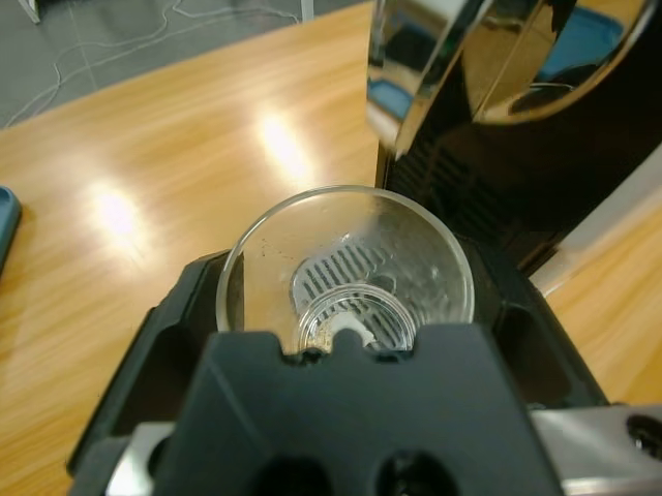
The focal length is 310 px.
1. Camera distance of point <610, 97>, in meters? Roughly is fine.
0.06 m
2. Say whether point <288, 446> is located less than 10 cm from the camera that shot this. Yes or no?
yes
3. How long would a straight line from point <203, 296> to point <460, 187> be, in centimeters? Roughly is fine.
10 cm
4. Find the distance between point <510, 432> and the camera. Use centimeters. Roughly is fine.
4 cm
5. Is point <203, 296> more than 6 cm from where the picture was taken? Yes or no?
yes
